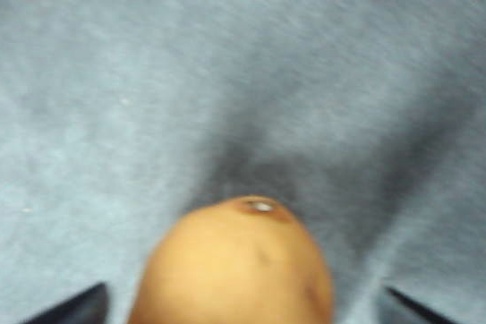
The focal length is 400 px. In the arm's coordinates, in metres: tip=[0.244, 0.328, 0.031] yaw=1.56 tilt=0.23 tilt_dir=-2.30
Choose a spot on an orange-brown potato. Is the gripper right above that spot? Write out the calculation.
Orange-brown potato: pixel (229, 322)
Where the gripper would land: (247, 291)
Gap right in the picture ≈ 0.003 m
Gap up in the picture ≈ 0.009 m, after correcting for the viewing angle (in raw pixels, the point is below the landing spot)
Picture right, in the arm's axes = (cos(yaw), sin(yaw)) = (cos(1.56), sin(1.56)) = (0.011, 1.000)
Picture up, in the arm's axes = (-sin(yaw), cos(yaw)) = (-1.000, 0.011)
Move = gap right · picture right + gap up · picture up = 0.003 · (0.011, 1.000) + 0.009 · (-1.000, 0.011) = (-0.009, 0.003) m
New position = tip + move = (0.244, 0.328) + (-0.009, 0.003) = (0.235, 0.331) m
Length of the move = √((-0.009)² + 0.003²) = 0.009 m
Lined up (within 0.02 m)? 0.009 < 0.02, so yes
